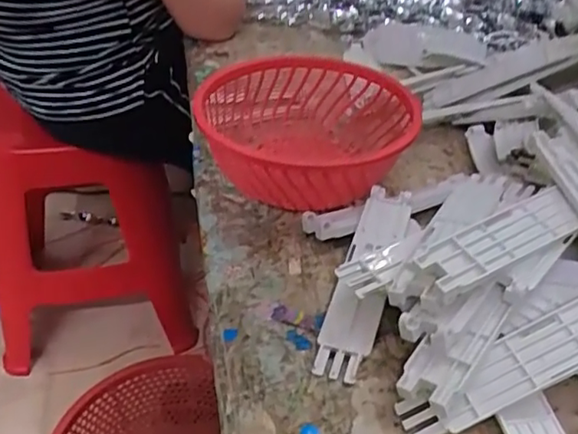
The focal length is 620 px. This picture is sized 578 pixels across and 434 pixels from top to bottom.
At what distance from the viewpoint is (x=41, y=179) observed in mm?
1105

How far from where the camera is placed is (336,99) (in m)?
0.717

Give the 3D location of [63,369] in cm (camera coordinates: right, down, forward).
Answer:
(-47.6, 32.1, 129.7)

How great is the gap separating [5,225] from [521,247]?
3.461 ft

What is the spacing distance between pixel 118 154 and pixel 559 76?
0.705m

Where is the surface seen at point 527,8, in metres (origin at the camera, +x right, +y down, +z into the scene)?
(0.392, -0.343, 1.010)

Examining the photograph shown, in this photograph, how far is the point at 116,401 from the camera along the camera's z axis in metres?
1.116

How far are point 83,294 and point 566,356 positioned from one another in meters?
1.028

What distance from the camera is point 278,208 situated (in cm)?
58.8

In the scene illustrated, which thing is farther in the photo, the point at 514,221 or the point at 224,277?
the point at 224,277

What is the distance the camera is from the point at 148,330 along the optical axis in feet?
4.362

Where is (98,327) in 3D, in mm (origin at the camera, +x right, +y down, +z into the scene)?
(-407, 237, 1315)

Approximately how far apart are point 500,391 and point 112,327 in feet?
3.517

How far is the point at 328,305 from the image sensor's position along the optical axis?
481 mm

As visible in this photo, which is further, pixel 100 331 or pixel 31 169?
pixel 100 331

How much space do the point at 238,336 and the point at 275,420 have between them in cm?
7.6

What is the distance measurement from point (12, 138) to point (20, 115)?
0.054 metres

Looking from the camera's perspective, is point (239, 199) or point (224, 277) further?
point (239, 199)

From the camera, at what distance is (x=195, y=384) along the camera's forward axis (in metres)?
1.157

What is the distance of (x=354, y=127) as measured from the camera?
720 millimetres

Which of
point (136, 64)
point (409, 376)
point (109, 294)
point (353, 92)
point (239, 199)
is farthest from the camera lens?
point (109, 294)

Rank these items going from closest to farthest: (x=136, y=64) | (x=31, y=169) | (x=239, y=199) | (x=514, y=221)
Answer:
(x=514, y=221)
(x=239, y=199)
(x=136, y=64)
(x=31, y=169)

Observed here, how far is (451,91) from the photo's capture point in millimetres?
785
